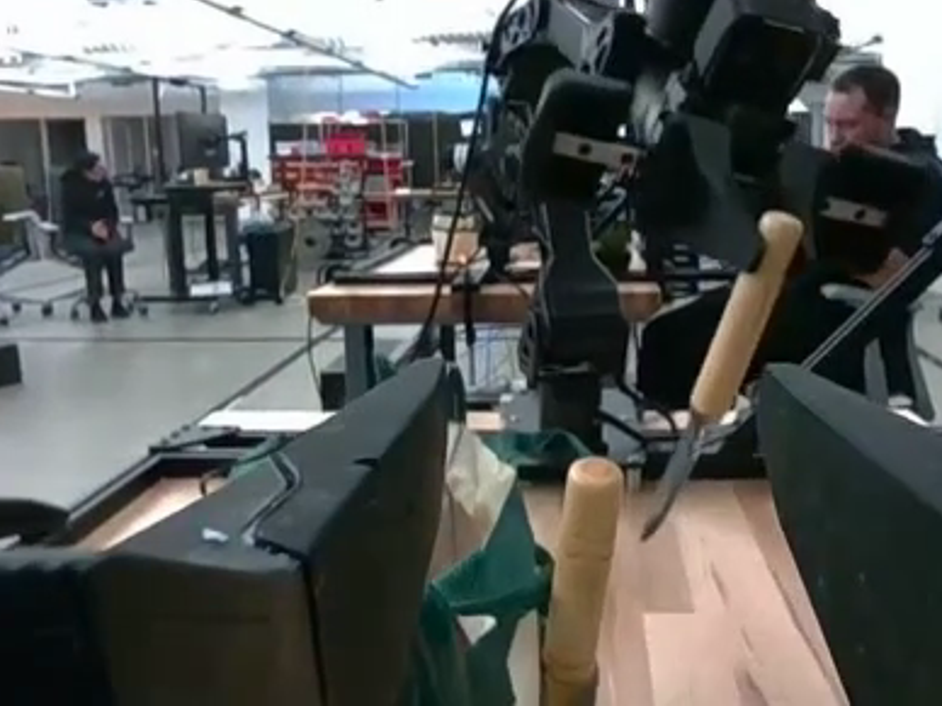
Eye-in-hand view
- the round wooden tool handle at <758, 285> left/right of gripper: Right.
- forward reach from the fingertips to the round wooden tool handle at <758, 285>: 19.1 centimeters.
